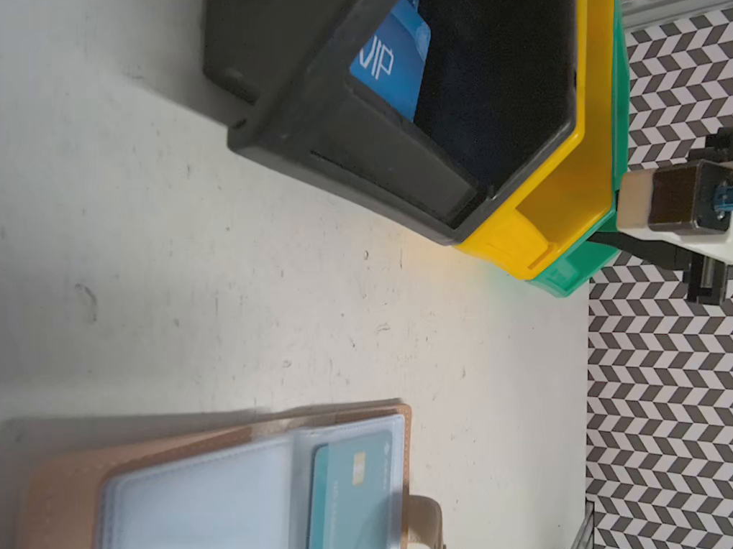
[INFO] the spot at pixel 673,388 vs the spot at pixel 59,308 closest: the spot at pixel 59,308
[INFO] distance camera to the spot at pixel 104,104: 11.3 cm
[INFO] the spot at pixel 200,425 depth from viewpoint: 13.3 cm
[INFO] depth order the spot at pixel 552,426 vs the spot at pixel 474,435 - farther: the spot at pixel 552,426
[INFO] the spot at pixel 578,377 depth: 69.1 cm
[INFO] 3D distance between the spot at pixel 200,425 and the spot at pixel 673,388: 82.8 cm
